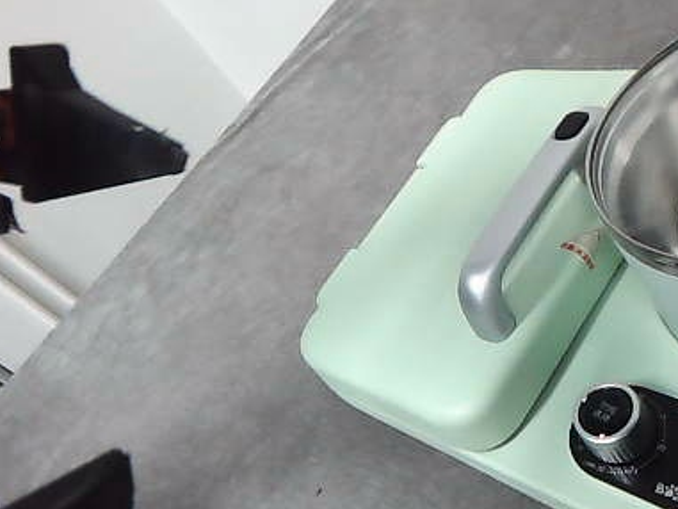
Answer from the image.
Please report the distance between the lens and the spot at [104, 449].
70.5 centimetres
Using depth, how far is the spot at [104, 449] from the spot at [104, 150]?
44.0 centimetres
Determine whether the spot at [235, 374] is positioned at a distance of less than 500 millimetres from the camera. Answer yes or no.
No
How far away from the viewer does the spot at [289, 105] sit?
93.7 centimetres
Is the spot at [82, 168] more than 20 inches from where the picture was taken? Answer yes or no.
No
